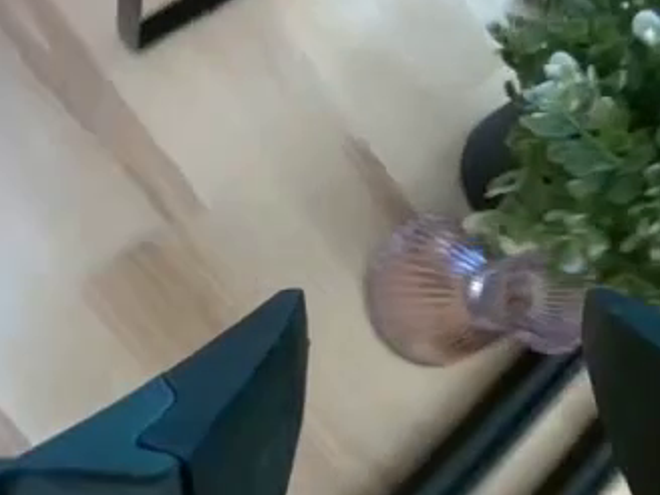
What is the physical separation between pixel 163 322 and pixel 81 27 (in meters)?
0.118

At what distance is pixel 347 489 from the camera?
0.280 metres

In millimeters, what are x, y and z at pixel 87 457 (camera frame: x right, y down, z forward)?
(-21, 18, 61)

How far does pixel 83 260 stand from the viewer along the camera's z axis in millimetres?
254

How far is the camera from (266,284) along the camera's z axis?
0.902 ft

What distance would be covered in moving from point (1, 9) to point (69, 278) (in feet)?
0.336

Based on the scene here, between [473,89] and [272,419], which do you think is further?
[473,89]

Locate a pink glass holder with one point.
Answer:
(451, 290)

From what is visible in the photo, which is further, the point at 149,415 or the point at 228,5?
the point at 228,5

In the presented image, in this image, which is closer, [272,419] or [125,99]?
[272,419]

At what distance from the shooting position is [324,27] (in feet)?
0.949

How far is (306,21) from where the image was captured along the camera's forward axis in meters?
0.287

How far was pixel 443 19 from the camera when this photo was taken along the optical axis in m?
0.309

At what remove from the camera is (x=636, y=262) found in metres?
0.155

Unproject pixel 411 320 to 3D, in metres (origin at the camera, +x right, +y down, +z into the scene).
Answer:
(0.036, 0.032, 0.288)

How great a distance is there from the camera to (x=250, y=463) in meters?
0.077

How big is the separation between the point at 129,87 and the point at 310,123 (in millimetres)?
74

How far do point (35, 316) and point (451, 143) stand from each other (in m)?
0.188
